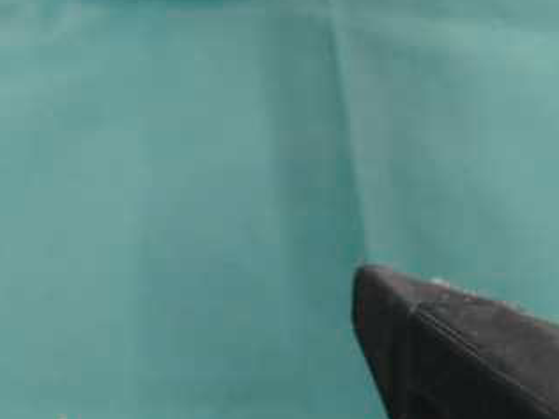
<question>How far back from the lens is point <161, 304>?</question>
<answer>The z-distance from the camera to point <161, 304> is 0.428 metres.</answer>
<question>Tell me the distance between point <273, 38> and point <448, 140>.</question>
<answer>The vector from point <273, 38> to point <448, 140> has a length of 0.099 metres.</answer>
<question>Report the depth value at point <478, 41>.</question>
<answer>Point <478, 41> is at a depth of 0.572 metres.</answer>
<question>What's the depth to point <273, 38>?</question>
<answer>The range from the camera to point <273, 38> is 0.549 metres.</answer>
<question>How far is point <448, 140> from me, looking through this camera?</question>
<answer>In this image, the depth of point <448, 140> is roughly 0.518 metres.</answer>
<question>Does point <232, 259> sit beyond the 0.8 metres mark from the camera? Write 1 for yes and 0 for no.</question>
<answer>0</answer>
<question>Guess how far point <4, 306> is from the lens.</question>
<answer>The depth of point <4, 306> is 0.418 metres.</answer>
